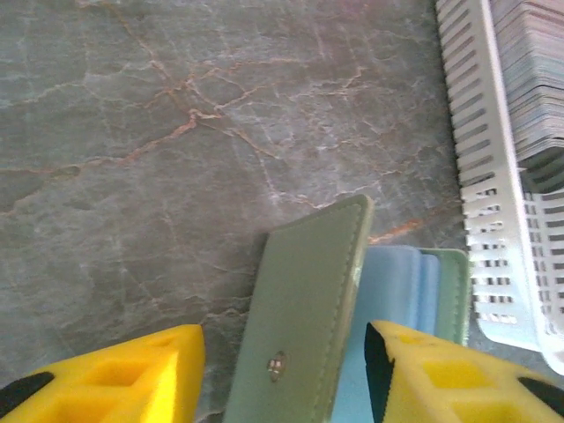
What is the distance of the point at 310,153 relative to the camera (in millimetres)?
180

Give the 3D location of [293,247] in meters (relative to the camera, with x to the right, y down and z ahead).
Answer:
(0.006, 0.013, 0.127)

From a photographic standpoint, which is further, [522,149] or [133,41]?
[522,149]

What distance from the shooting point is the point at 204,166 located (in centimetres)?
15.7

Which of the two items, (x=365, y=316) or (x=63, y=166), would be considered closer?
(x=365, y=316)

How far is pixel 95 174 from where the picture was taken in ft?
0.456

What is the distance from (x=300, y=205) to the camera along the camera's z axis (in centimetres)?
17.1

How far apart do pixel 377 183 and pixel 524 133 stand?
3.06 inches

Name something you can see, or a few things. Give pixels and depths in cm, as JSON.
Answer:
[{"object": "tray wall", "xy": [480, 176], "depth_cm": 19.9}, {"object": "credit cards", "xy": [533, 79], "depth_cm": 17.5}]

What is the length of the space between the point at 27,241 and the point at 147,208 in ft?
0.142

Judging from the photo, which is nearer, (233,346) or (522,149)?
(233,346)

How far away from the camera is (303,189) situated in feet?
0.571

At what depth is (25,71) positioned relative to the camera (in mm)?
137

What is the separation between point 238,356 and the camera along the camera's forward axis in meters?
0.144

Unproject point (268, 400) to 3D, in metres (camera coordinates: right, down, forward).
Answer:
(-0.003, 0.056, 0.103)

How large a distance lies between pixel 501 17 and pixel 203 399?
24.7 centimetres

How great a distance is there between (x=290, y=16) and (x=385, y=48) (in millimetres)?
66

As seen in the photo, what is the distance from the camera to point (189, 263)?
146 mm
